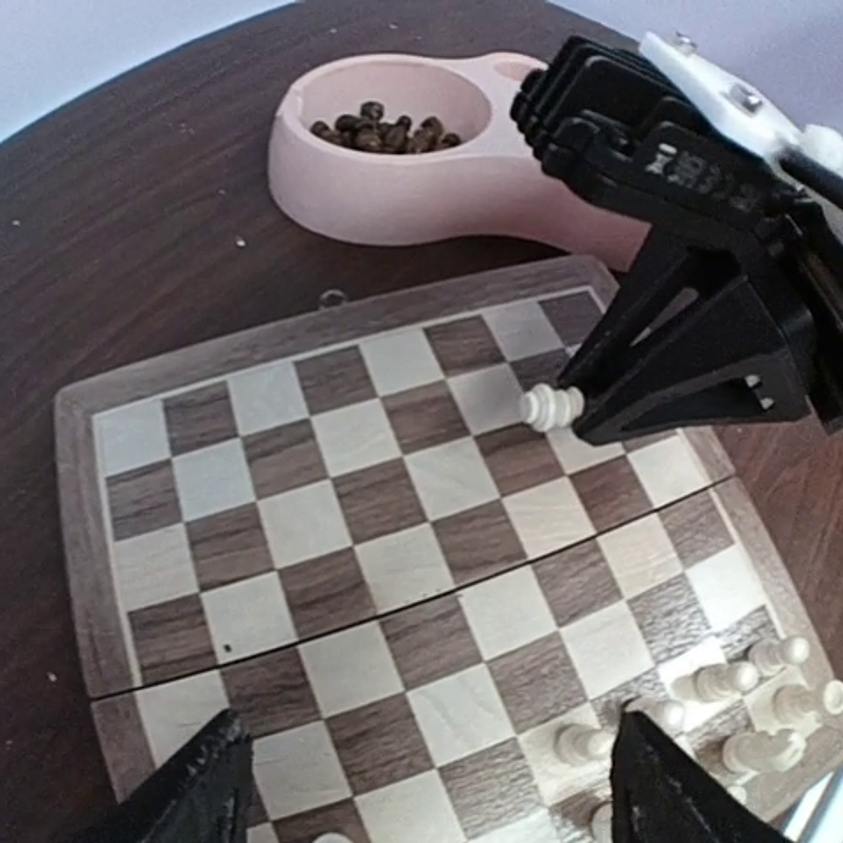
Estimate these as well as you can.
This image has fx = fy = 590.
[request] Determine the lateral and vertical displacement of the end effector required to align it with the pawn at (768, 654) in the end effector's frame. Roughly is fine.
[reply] In the gripper frame, pointing the fingers straight at the pawn at (768, 654) calls for a shift of 13 centimeters to the right and 7 centimeters down.
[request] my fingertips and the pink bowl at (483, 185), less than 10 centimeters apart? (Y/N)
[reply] N
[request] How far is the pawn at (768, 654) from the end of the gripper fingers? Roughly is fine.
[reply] The distance separating the pawn at (768, 654) from the fingertips is 17 centimeters.
